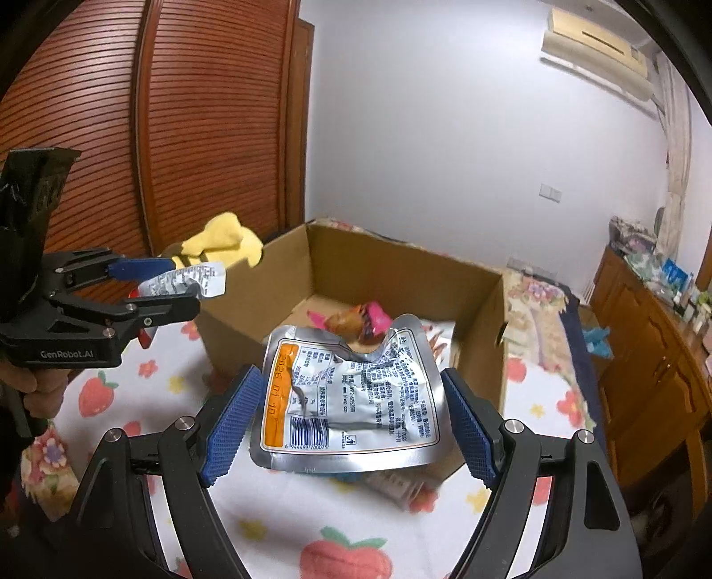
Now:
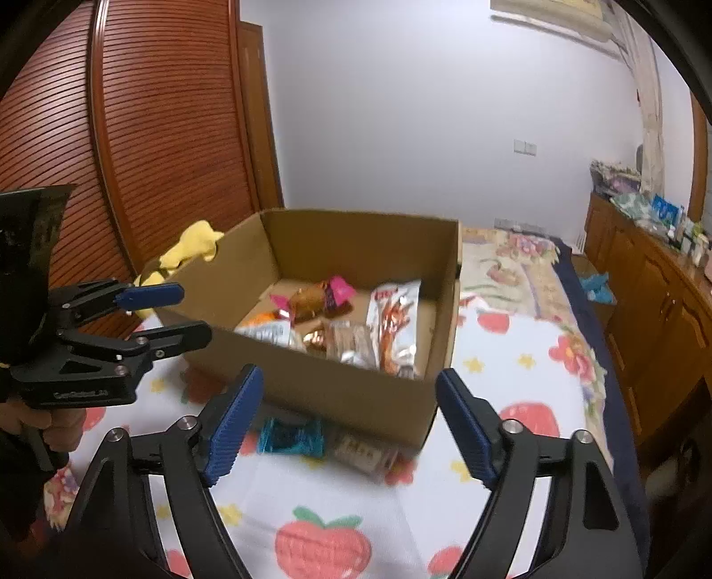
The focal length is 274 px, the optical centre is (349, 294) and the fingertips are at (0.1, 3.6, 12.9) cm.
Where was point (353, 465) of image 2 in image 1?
[384, 492]
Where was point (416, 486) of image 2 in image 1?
[436, 514]
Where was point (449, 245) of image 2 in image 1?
[487, 294]
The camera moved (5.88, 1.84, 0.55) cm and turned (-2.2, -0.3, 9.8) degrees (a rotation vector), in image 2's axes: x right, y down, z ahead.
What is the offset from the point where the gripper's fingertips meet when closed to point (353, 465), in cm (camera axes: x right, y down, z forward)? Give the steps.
Same point in image 1: (384, 492)
Lens distortion: too large to triangulate
Depth ≈ 21.2 cm
Right of the camera ≈ 0.3 cm
Down from the camera ≈ 15.3 cm
Offset = (right, down, depth) - fingertips = (0.3, 15.3, 21.2) - (0.1, 3.6, 12.9) = (0.2, 11.7, 8.3) cm
If I closed now, would that point be between the fingertips? no
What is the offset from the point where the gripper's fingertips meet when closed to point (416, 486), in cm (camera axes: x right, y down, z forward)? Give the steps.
Same point in image 1: (436, 514)
Lens distortion: too large to triangulate
Depth ≈ 18.9 cm
Right of the camera ≈ 5.8 cm
Down from the camera ≈ 16.6 cm
Offset = (right, down, depth) - fingertips = (5.8, 16.6, 18.9) - (0.1, 3.6, 12.9) = (5.7, 13.0, 6.0) cm
If I closed now, would that point be between the fingertips? no
